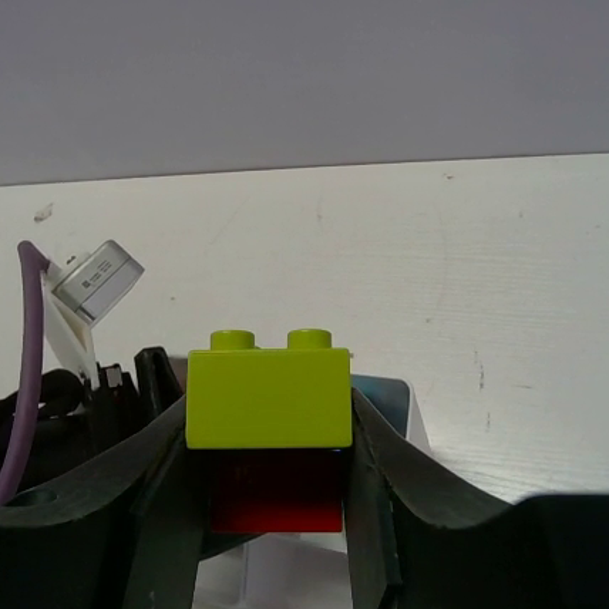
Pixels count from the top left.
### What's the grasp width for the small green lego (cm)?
1.9

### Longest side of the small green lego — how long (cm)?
3.2

